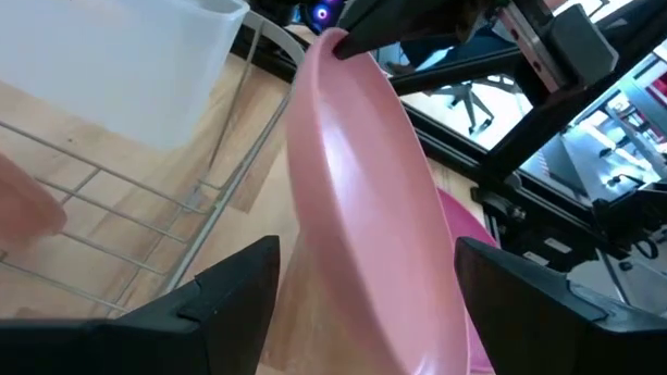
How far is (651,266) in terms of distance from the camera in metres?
2.26

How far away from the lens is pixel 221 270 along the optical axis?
3.12 inches

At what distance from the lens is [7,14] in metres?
0.18

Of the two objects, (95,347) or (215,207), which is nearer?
(95,347)

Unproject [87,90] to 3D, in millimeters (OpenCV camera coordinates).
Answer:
(-147, -58, 208)

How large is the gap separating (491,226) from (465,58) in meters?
0.21

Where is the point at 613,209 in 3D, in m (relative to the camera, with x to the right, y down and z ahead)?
(0.426, 0.033, 0.529)

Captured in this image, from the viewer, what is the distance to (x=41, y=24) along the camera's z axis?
184 mm

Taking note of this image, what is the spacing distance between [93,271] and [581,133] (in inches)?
149.51

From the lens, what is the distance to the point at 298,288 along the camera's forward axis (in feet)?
0.89

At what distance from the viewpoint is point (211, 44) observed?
0.19 metres

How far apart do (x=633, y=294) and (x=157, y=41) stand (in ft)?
8.63

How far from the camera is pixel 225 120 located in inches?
13.94

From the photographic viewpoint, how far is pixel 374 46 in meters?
0.20

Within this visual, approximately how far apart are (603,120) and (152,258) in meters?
3.79

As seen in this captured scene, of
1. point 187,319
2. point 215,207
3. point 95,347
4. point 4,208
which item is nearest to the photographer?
point 95,347

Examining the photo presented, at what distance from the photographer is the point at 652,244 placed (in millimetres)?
507

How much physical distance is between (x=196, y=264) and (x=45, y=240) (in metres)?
0.09

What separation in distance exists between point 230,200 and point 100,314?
12.2cm

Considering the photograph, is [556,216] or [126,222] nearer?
[126,222]

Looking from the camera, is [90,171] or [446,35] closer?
[446,35]

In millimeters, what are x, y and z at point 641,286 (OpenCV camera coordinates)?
(1834, 590, 2065)

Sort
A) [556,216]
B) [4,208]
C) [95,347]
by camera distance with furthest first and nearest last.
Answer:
[556,216], [4,208], [95,347]
